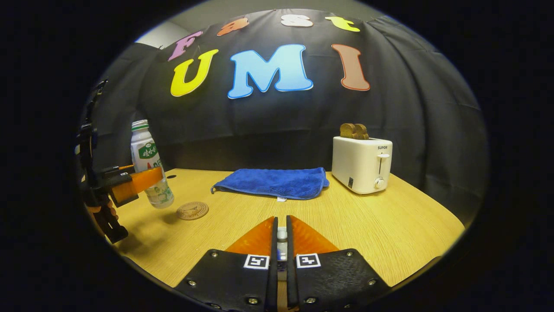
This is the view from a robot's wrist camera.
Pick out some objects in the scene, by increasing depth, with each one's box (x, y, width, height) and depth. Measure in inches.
1. round wooden coaster: [177, 202, 32, 18], 11.1 in
2. white toaster: [332, 136, 61, 58], 12.4 in
3. blue towel: [211, 167, 118, 33], 15.4 in
4. colorful letter cutout: [228, 44, 85, 55], 18.7 in
5. colorful letter cutout: [170, 49, 49, 48], 20.1 in

